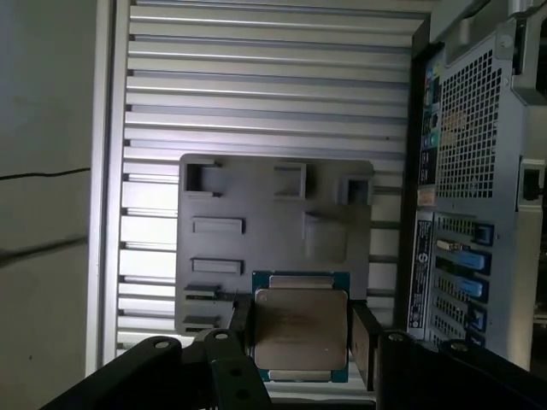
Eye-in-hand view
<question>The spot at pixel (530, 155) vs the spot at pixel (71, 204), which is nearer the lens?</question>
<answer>The spot at pixel (530, 155) is closer to the camera.</answer>
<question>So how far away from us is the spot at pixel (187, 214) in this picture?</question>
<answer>Estimated at 38.1 cm.</answer>
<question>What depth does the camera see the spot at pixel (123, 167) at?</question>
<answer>The camera is 39.0 cm from the spot at pixel (123, 167).</answer>
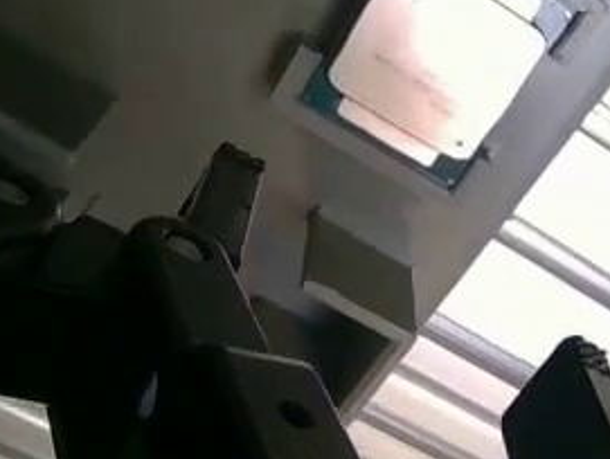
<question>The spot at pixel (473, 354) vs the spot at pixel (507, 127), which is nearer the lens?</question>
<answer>The spot at pixel (507, 127) is closer to the camera.</answer>
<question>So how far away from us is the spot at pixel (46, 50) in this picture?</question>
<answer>Estimated at 23.7 cm.</answer>
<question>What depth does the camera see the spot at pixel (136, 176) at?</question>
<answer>The camera is 25.1 cm from the spot at pixel (136, 176).</answer>
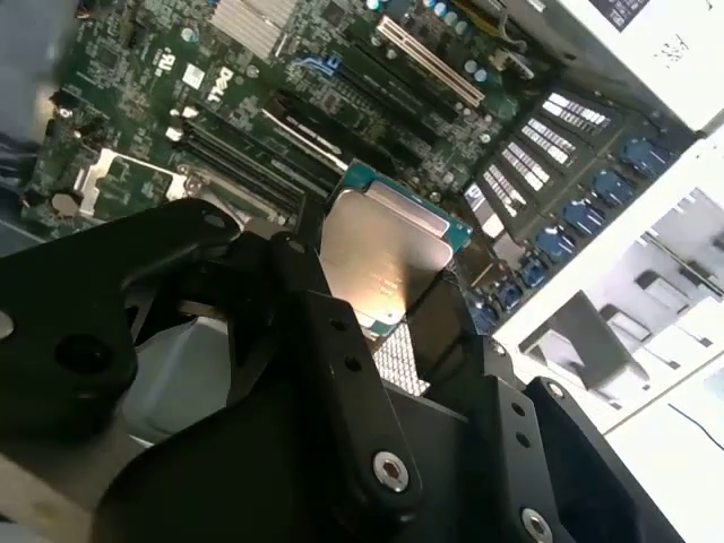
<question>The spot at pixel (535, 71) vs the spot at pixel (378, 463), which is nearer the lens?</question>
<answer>The spot at pixel (378, 463) is closer to the camera.</answer>
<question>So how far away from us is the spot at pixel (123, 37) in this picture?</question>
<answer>Estimated at 29.9 cm.</answer>
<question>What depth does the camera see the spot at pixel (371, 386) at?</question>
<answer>The camera is 7.6 cm from the spot at pixel (371, 386).</answer>
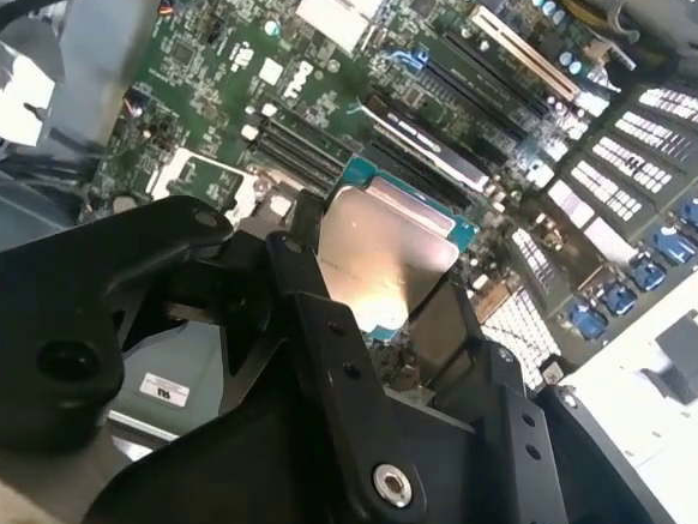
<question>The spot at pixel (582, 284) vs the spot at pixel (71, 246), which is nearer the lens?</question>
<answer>The spot at pixel (71, 246) is closer to the camera.</answer>
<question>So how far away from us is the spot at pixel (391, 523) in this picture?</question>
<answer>Estimated at 5.6 cm.</answer>
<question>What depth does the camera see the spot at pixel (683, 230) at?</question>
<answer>The camera is 24.2 cm from the spot at pixel (683, 230).</answer>
